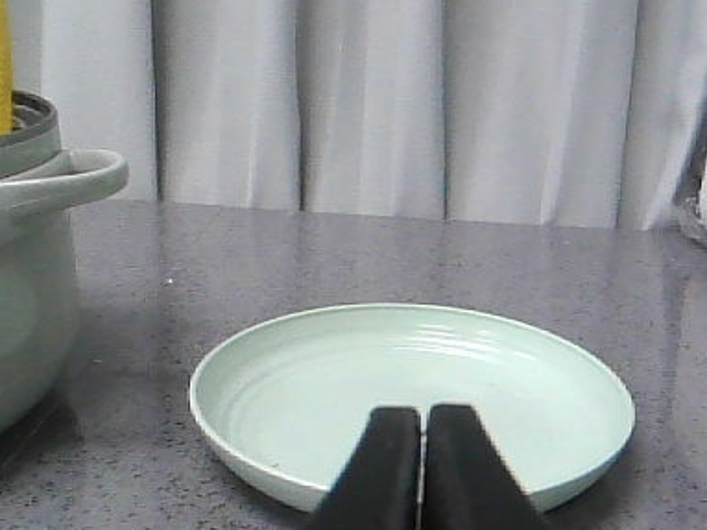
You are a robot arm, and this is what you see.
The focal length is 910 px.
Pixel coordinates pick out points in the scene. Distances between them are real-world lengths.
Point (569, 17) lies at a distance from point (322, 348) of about 412 millimetres.
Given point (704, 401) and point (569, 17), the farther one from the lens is point (569, 17).
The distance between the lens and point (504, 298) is 613 millimetres.
